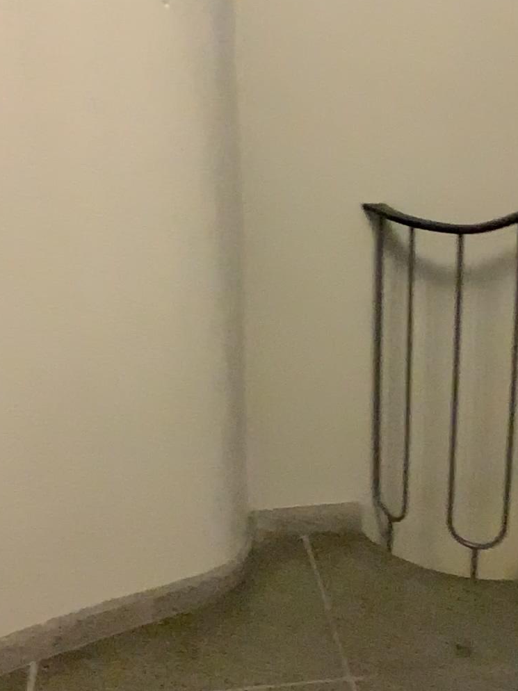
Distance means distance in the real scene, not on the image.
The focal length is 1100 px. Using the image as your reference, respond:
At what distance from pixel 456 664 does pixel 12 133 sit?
4.82ft

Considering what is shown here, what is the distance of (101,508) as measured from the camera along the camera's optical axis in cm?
252

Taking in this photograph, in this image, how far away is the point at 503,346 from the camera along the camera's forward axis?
2.93 m

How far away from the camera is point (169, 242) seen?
2400 mm

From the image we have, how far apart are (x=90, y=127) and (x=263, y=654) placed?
1207 millimetres

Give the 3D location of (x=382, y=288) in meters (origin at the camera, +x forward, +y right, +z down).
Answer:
(2.84, 0.32, -0.15)

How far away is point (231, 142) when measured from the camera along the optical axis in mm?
2668

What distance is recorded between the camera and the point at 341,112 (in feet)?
8.81

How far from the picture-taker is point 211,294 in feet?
8.24

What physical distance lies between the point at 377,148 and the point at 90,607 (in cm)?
129

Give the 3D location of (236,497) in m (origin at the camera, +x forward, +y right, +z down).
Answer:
(2.90, -0.06, 0.40)

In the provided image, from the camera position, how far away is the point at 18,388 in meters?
2.33

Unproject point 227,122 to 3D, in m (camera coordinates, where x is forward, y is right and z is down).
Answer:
(2.63, -0.08, -0.53)

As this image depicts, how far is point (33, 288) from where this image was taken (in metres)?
2.28

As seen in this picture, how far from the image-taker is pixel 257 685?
2375mm
